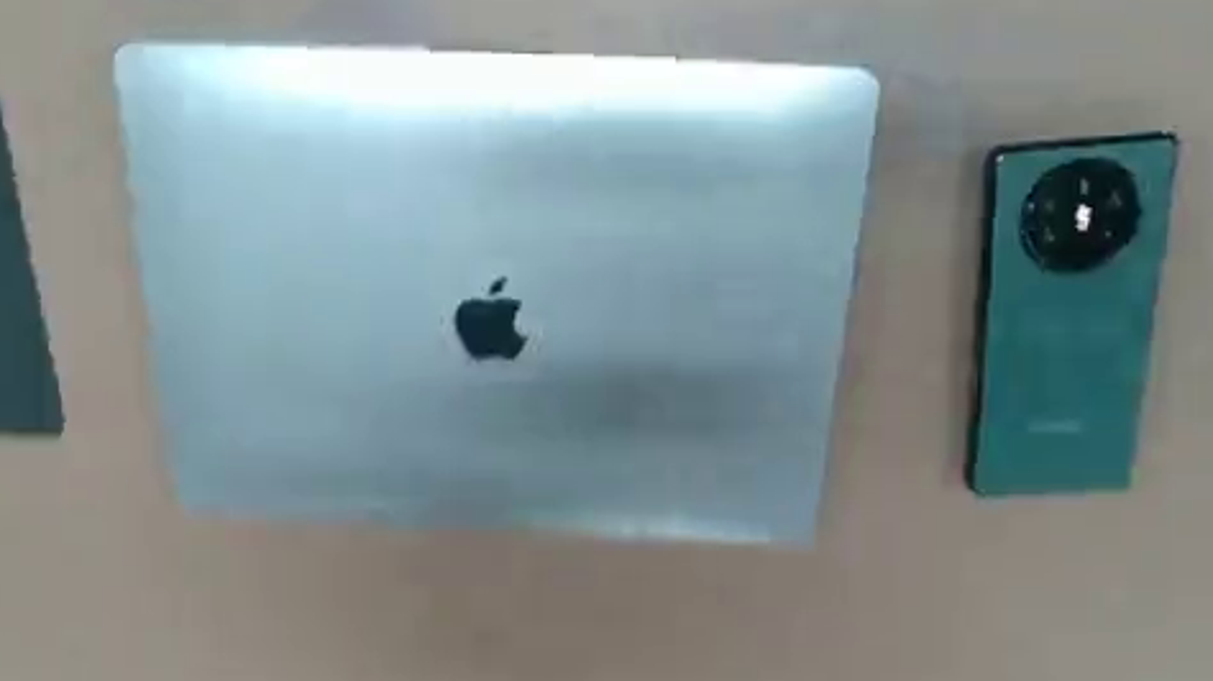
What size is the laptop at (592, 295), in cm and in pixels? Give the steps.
Physical size: about 30.7 cm
Opposite edges: (141, 278), (849, 305)
Size in pixels = sqrt((849 - 141)^2 + (305 - 278)^2) = 709 px
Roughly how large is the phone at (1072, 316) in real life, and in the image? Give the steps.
Physical size: about 15.0 cm
Opposite edges: (1062, 489), (1083, 142)
Size in pixels = sqrt((1083 - 1062)^2 + (489 - 142)^2) = 348 px
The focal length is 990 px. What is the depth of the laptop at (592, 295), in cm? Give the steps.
Distance from the camera = focal length * physical size / size in pixels = 990 * 30.7 / 709 = 42.9 cm
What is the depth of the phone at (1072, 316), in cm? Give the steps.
Distance from the camera = focal length * physical size / size in pixels = 990 * 15.0 / 348 = 42.7 cm
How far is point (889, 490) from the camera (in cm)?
45.7
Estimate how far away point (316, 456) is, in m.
0.466
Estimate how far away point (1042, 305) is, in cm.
40.8
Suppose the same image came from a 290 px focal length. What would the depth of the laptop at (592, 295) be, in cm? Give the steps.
Distance from the camera = focal length * physical size / size in pixels = 290 * 30.7 / 709 = 12.6 cm
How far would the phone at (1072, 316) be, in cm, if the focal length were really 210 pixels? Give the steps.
Distance from the camera = focal length * physical size / size in pixels = 210 * 15.0 / 348 = 9.1 cm
